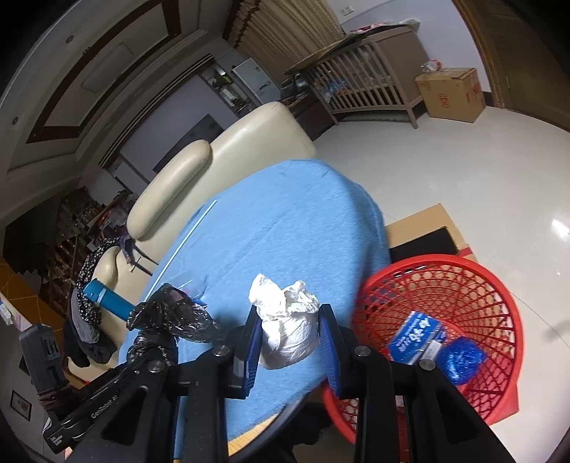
(1) Estimate the distance between the camera and the blue crumpled wrapper. Measure in inches.
Solution: 7.2
(2) Point to the crumpled white paper wad.
Solution: (285,328)
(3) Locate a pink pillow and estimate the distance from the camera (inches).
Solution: not visible
(4) Locate a blue-white packet with one point.
Solution: (415,337)
